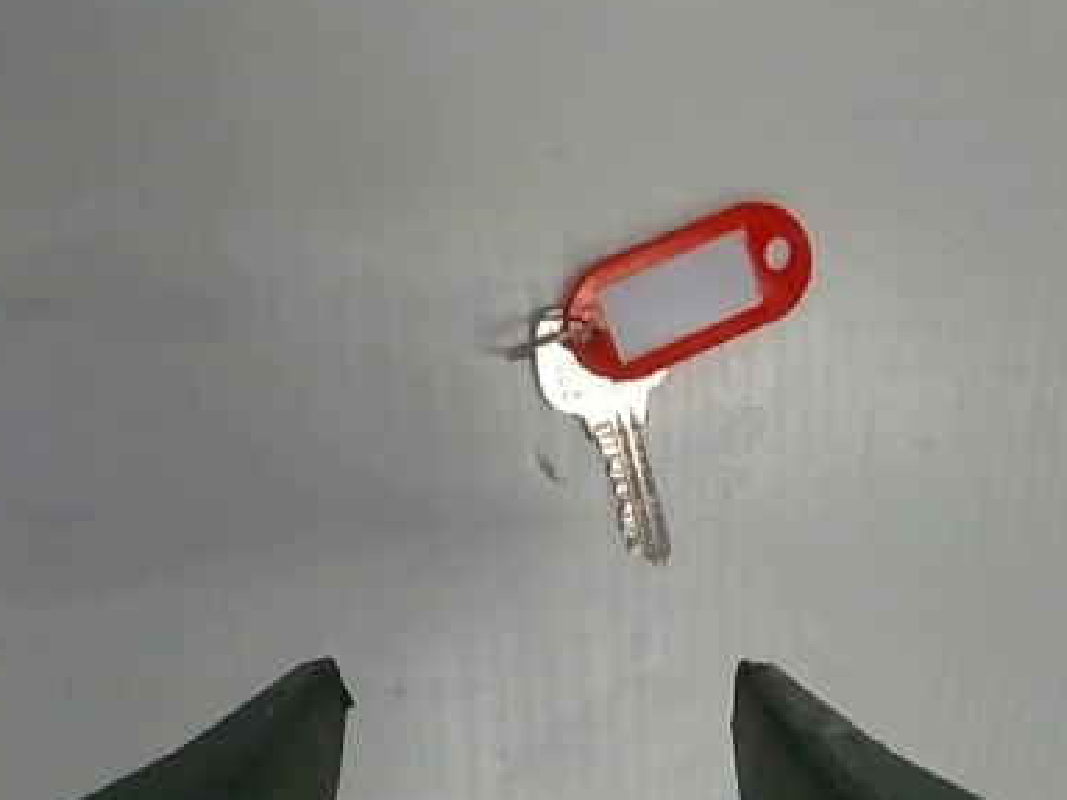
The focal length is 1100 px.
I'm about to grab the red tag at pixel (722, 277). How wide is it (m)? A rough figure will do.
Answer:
0.02 metres or so.
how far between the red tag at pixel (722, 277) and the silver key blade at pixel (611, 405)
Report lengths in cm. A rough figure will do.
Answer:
Roughly 3 centimetres.
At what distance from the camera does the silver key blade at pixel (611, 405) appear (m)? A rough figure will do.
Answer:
The depth is 0.20 metres.
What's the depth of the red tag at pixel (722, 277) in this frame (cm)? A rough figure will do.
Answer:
That's 20 centimetres.
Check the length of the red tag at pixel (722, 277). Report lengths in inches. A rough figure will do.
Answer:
2 inches end to end.
